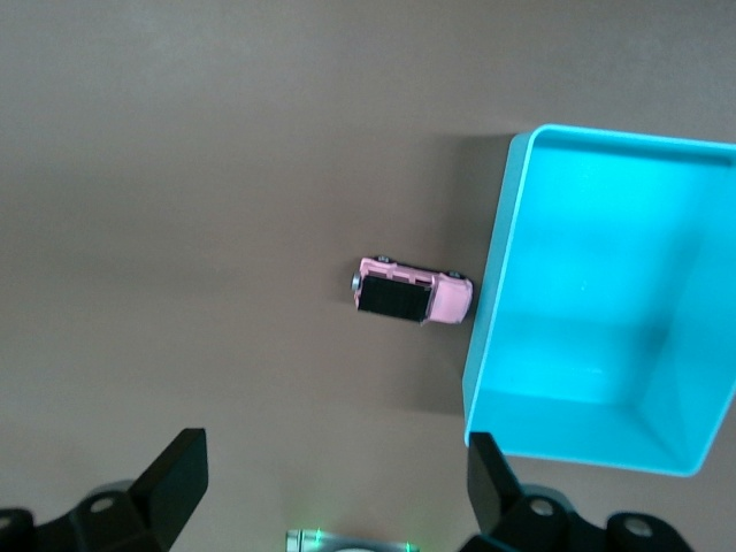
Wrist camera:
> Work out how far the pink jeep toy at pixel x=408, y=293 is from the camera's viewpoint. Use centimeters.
about 40.5 cm
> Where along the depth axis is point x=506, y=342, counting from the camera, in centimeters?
about 46.9 cm
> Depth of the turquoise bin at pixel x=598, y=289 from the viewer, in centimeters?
about 44.5 cm
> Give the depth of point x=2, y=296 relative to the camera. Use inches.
about 19.1 in
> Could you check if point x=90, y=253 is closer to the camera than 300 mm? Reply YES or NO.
NO
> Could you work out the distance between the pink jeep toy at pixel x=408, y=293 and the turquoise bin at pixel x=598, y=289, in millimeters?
about 199 mm
